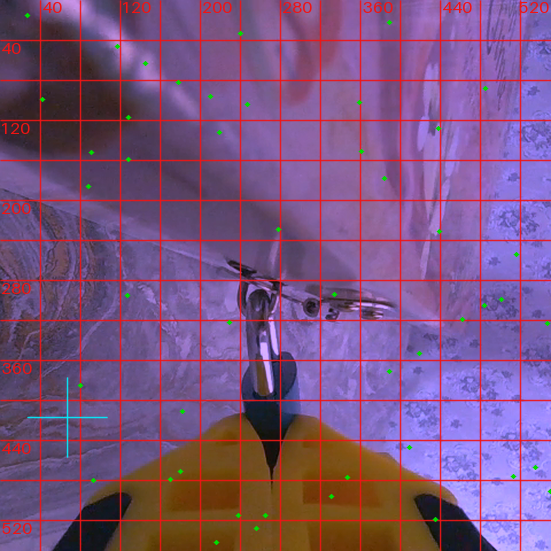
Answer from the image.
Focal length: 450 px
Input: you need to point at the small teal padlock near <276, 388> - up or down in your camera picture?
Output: It has to go up to point at the small teal padlock near <276, 388>.
